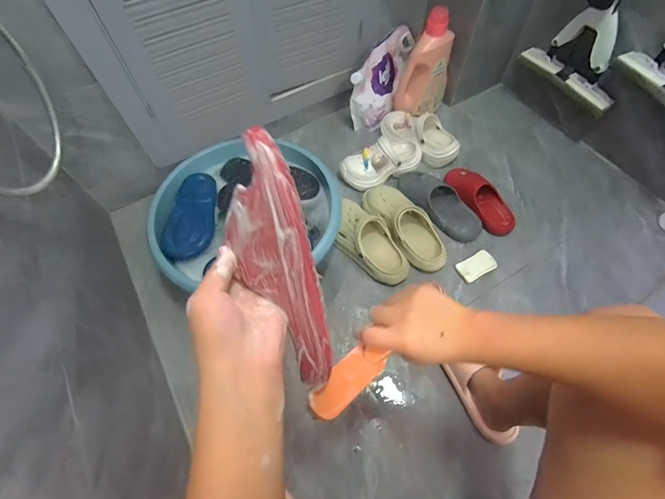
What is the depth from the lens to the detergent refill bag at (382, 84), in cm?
112.9
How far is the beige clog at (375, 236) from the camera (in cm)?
92.6
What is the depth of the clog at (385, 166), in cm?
103.6
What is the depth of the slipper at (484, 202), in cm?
100.7
